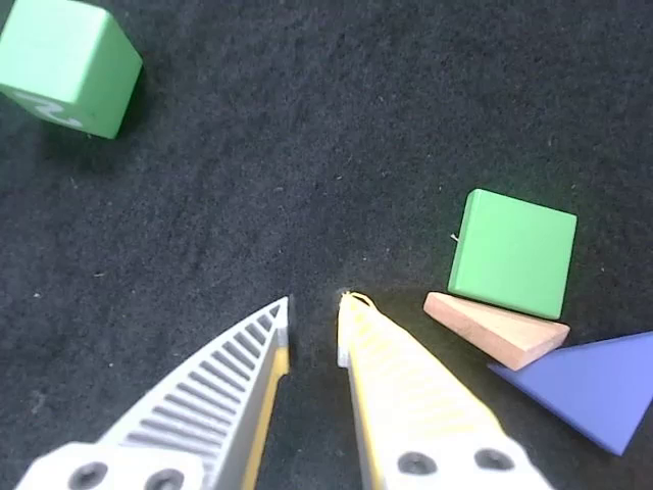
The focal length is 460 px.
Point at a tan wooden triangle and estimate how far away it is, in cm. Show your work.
Pixel: (495, 329)
Edges: (487, 354), (499, 308)
Apparent span = sqrt((499 - 487)**2 + (354 - 308)**2) = 48 px
True span ~ 1.5 cm
Depth = focal length * true span / apparent span = 460 * 1.5 / 48 = 14.4 cm
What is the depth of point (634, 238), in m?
0.154
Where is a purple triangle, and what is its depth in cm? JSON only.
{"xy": [597, 386], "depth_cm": 14.1}
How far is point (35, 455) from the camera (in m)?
0.140
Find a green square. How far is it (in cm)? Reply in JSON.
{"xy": [512, 254], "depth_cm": 14.5}
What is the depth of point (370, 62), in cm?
15.8
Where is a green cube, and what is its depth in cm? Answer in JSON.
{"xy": [66, 66], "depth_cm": 12.6}
